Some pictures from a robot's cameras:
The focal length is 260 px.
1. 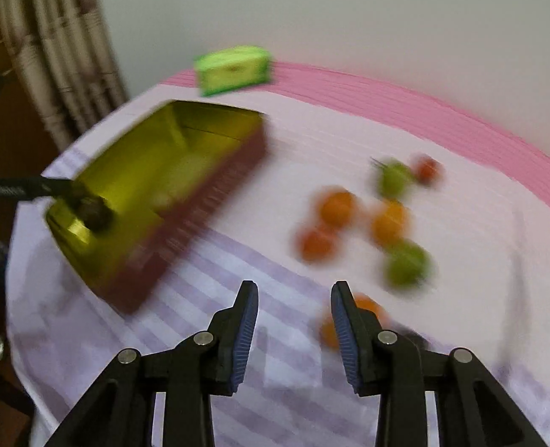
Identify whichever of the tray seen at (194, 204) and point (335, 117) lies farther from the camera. Point (335, 117).
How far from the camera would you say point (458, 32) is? 25.1 centimeters.
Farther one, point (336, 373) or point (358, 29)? Point (358, 29).
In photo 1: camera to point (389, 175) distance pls 21.8 centimeters.
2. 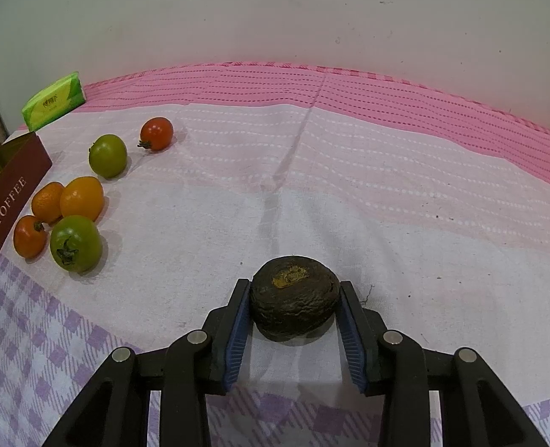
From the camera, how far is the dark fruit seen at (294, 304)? 9.8 centimeters.
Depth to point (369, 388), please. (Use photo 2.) 6.2 centimeters.
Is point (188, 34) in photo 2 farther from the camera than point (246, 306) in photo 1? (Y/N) Y.
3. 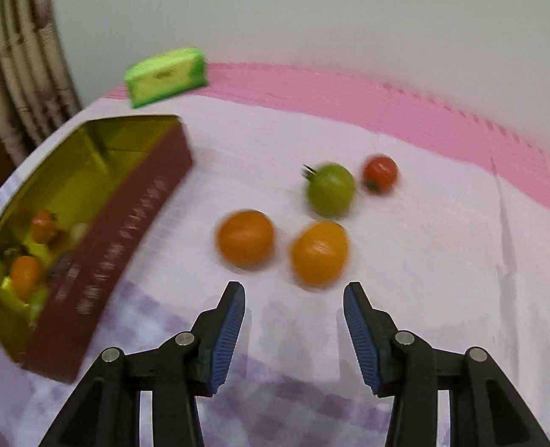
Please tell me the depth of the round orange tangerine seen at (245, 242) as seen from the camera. 14.8 centimeters.
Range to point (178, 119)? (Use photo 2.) 25.0 centimeters.
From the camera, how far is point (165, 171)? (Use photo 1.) 29.1 centimeters.
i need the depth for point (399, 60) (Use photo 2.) 29.7 centimeters.
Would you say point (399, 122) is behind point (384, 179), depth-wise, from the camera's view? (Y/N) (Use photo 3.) Y.
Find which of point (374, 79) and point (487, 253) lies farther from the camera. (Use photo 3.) Point (374, 79).
